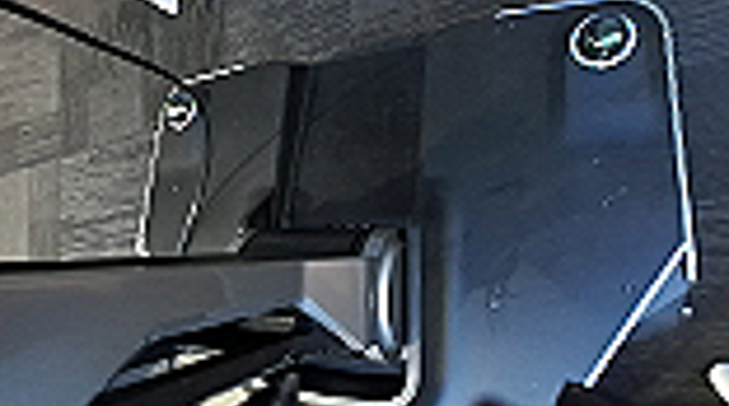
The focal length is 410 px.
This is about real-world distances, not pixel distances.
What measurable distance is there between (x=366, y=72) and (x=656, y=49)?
31.7 centimetres

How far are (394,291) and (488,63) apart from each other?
263 mm

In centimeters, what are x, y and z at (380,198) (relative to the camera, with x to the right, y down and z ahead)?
(1.9, -0.6, 48.3)

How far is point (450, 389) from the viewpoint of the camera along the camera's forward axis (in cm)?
37.9

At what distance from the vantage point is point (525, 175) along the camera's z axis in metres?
0.398

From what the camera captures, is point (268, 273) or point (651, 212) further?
point (651, 212)

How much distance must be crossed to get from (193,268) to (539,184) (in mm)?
321

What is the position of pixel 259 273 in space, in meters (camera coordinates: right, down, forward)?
(-0.062, 0.041, 0.239)

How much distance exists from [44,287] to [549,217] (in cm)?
37.4

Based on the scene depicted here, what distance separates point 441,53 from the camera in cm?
46.3

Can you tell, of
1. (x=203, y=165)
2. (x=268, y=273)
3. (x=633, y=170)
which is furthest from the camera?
(x=203, y=165)

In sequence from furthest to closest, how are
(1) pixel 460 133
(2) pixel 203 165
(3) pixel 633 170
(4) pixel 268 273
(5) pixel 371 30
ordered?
(5) pixel 371 30
(2) pixel 203 165
(1) pixel 460 133
(3) pixel 633 170
(4) pixel 268 273

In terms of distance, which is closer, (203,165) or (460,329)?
(460,329)

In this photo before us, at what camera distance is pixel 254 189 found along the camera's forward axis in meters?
0.525

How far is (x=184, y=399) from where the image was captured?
0.196 meters

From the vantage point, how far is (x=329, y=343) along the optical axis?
0.307 m

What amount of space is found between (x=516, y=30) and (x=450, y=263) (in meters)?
0.255

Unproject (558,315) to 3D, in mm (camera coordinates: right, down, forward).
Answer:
(171, 99, 360)

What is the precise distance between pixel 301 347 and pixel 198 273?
0.117m

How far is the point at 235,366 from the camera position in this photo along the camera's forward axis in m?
0.232

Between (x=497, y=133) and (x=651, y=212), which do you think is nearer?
(x=651, y=212)

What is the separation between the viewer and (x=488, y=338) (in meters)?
0.377

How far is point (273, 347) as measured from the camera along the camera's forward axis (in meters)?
0.265
